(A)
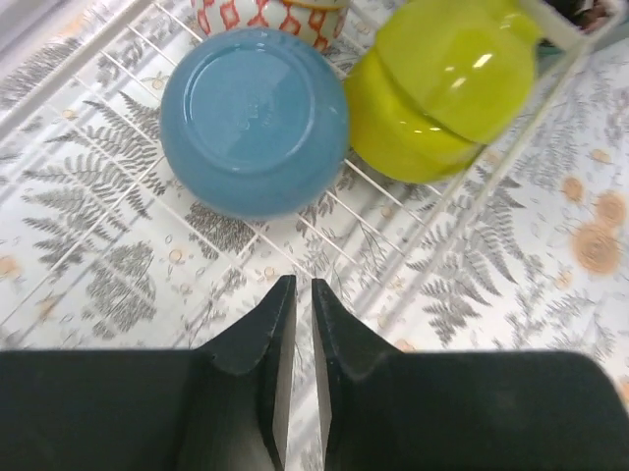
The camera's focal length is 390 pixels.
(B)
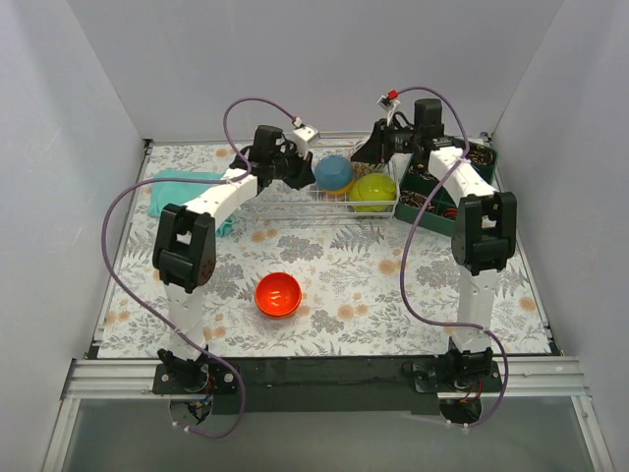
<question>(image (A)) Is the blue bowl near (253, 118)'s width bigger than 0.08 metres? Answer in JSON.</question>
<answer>{"value": true}</answer>
